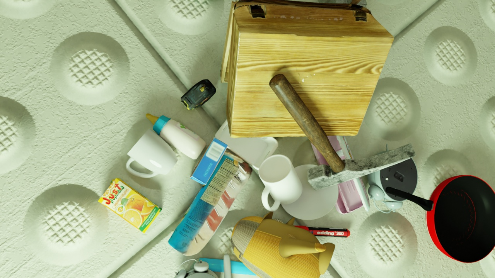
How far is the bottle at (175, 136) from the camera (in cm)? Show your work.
Edge pixels: (146, 114), (201, 152)
Physical span parallel to the image plane ~ 14.8 cm
Span in pixels = sqrt((201 - 146)**2 + (152 - 114)**2) = 67 px
Focal length ~ 350 px
Depth = focal length * physical span / span in pixels = 350 * 14.8 / 67 = 77.3 cm
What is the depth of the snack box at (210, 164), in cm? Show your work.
Edge pixels: (221, 141), (197, 182)
Physical span parallel to the image plane ~ 9.9 cm
Span in pixels = sqrt((221 - 197)**2 + (182 - 141)**2) = 48 px
Depth = focal length * physical span / span in pixels = 350 * 9.9 / 48 = 72.2 cm
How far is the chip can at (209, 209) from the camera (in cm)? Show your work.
Edge pixels: (241, 159), (180, 252)
Physical span parallel to the image plane ~ 24.1 cm
Span in pixels = sqrt((241 - 180)**2 + (252 - 159)**2) = 111 px
Depth = focal length * physical span / span in pixels = 350 * 24.1 / 111 = 76.0 cm
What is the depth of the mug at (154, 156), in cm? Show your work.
Edge pixels: (162, 139), (132, 174)
Physical span parallel to the image plane ~ 10.0 cm
Span in pixels = sqrt((162 - 132)**2 + (174 - 139)**2) = 46 px
Depth = focal length * physical span / span in pixels = 350 * 10.0 / 46 = 76.1 cm
